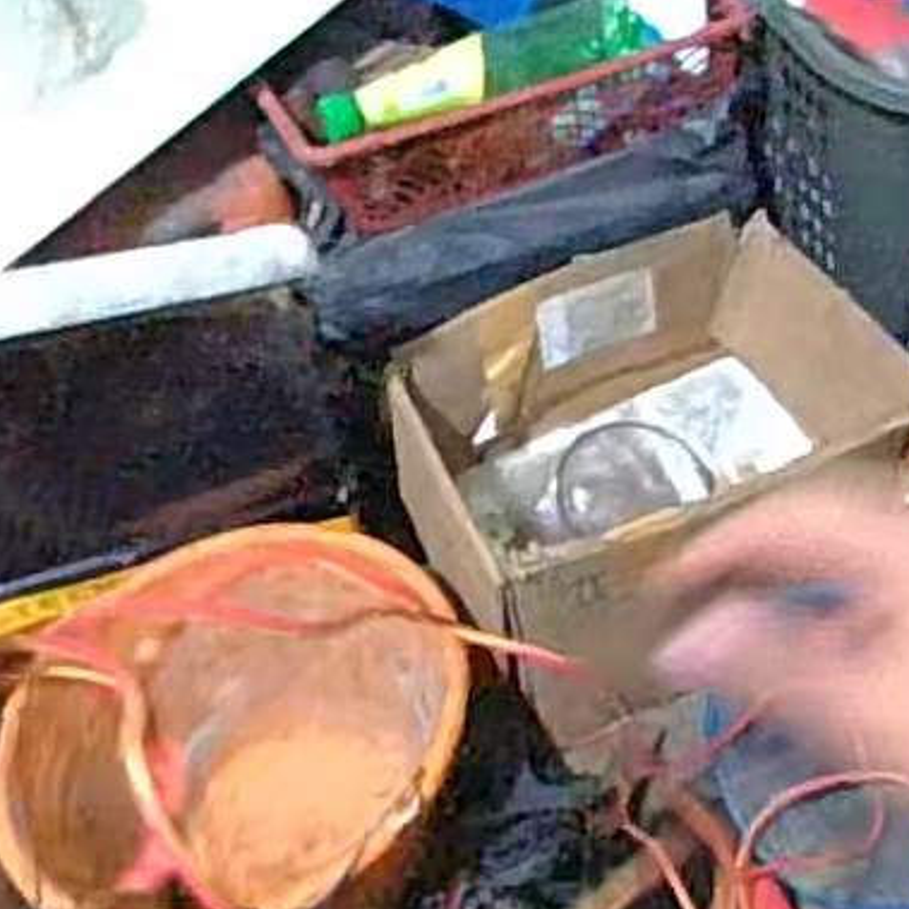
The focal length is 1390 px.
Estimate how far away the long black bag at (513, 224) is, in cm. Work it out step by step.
Endpoints: (316, 319), (752, 148)
Real size ≈ 32.6 cm
Size in the image = sqrt((752 - 316)^2 + (319 - 148)^2) = 468 px
Distance = focal length * real size / size in the image = 1390 * 32.6 / 468 = 96.8 cm
